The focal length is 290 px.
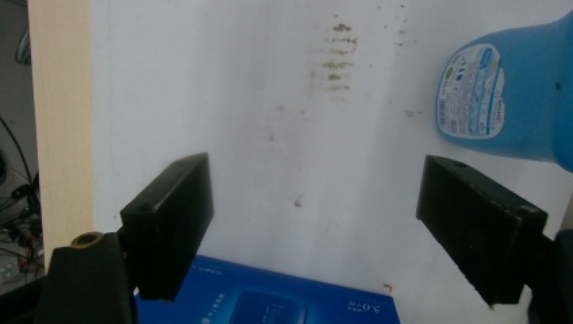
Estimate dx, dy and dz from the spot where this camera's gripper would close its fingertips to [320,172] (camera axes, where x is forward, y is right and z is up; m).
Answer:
(0.190, 0.026, -0.004)

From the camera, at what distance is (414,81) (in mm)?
273

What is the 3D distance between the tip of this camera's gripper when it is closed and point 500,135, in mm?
132

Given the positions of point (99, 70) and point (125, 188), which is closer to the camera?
point (99, 70)

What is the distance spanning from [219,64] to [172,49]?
0.053 metres

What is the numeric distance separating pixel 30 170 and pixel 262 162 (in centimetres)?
133.8

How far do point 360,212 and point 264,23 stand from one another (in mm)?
212

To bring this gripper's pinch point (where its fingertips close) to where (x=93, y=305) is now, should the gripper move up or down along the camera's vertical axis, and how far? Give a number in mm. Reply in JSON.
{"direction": "down", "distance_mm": 19}

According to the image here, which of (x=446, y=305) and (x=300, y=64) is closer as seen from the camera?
(x=300, y=64)

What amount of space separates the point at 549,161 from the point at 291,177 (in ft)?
0.680

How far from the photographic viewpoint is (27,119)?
1139 mm

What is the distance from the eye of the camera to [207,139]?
31.4 cm

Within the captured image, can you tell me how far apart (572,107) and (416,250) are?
8.45 inches

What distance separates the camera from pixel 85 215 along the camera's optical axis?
0.376 metres

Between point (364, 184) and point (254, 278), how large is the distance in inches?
6.01

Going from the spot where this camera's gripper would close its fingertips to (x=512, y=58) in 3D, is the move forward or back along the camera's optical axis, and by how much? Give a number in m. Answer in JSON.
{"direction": "forward", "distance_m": 0.053}

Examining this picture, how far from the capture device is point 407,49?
0.268 meters

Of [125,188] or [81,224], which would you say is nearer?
[125,188]

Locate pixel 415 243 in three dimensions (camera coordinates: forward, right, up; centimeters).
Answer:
(30.2, 13.5, -8.5)

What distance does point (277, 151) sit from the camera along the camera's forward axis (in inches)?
12.00

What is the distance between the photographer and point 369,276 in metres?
0.316

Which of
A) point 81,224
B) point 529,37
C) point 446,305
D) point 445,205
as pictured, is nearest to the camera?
point 445,205

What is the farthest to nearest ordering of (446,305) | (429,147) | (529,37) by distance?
(446,305) > (429,147) > (529,37)

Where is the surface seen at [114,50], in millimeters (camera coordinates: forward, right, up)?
(310, -183, 119)

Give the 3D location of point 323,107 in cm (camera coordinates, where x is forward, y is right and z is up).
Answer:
(28.9, 3.8, 5.4)

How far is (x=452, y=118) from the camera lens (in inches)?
9.23

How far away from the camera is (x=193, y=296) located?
0.273m
